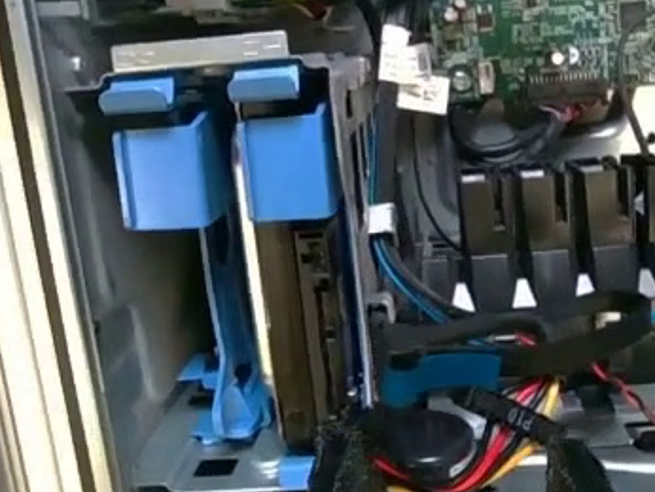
Compute the depth of the blue plastic carrier at (290, 150) in camera coordinates. Report lengths in meters.
=> From where the picture was taken, the blue plastic carrier at (290, 150) is about 0.187 meters away.
Compute the depth of the disk at (303, 320) in camera coordinates. Report lengths in meters.
=> From where the picture was taken, the disk at (303, 320) is about 0.204 meters away.
Compute the depth of the point at (576, 273) in camera coordinates. Report lengths in meters.
=> From where the picture was taken, the point at (576, 273) is about 0.247 meters away.
Compute the depth of the point at (6, 218) in camera coordinates. Report lengths in meters.
=> From where the picture was taken, the point at (6, 218) is about 0.378 meters away.
Compute the depth of the point at (118, 358) in camera coordinates. Report lengths in meters.
=> From where the picture was taken, the point at (118, 358) is about 0.222 meters away.
Compute the depth of the point at (131, 182) in camera coordinates. Report lengths in meters.
=> From where the picture was taken, the point at (131, 182) is about 0.195 meters away.
What's the camera depth reading for the point at (436, 33), in meters?
=> The distance from the camera to the point at (436, 33) comes out to 0.306 meters.
